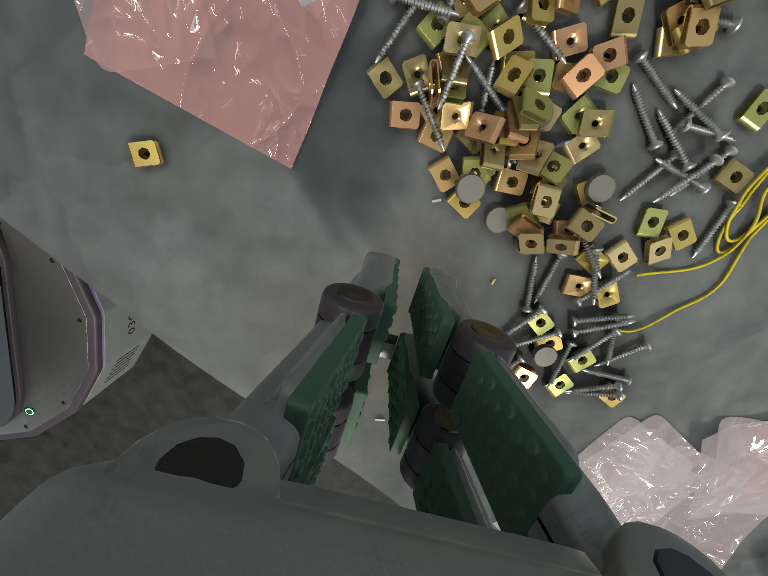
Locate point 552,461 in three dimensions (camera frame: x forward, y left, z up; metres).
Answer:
(0.055, -0.027, -0.027)

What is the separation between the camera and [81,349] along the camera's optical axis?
638mm

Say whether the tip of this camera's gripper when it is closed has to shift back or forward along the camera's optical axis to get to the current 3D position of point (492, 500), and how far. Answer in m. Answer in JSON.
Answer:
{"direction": "back", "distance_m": 0.062}

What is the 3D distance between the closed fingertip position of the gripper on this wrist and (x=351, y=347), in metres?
0.059

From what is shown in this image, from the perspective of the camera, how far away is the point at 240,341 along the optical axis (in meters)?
0.219

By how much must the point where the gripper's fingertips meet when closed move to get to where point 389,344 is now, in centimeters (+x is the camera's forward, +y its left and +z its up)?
(1.7, 0.1, -0.5)

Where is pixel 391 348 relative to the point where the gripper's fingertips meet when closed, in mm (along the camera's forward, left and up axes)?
(17, 0, -7)

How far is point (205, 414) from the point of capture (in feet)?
3.277

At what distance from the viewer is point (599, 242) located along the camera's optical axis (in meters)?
0.194

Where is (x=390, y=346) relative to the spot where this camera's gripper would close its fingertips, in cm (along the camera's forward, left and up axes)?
(1.7, 0.1, -0.6)

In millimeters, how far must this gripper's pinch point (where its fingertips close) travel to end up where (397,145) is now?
105

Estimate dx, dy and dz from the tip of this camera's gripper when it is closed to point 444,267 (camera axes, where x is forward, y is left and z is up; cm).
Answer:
(7.2, -3.2, 3.0)

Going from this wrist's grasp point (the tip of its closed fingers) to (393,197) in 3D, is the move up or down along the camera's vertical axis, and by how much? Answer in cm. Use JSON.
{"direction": "up", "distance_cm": 6.7}

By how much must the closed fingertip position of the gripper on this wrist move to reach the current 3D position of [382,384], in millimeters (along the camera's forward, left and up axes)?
(100, 4, -45)

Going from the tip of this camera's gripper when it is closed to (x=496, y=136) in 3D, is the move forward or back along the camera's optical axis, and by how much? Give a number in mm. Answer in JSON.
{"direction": "forward", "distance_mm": 30}

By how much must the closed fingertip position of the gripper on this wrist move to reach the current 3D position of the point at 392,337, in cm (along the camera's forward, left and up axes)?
(1.9, 0.0, -0.3)

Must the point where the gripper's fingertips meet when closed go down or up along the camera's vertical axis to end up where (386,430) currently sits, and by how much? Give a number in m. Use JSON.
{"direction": "down", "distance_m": 0.080}
